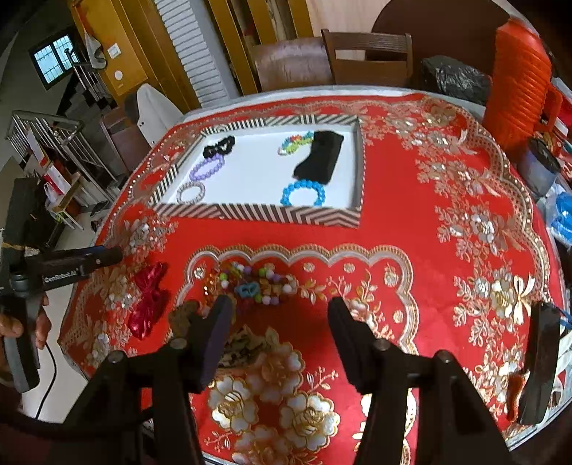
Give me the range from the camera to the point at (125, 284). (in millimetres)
roughly 280mm
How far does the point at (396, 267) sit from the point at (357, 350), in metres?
roughly 0.173m
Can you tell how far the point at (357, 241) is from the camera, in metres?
roughly 0.250m
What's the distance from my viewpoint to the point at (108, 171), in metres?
roughly 1.745m
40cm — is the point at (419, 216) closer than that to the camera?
yes
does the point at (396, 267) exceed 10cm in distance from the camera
yes
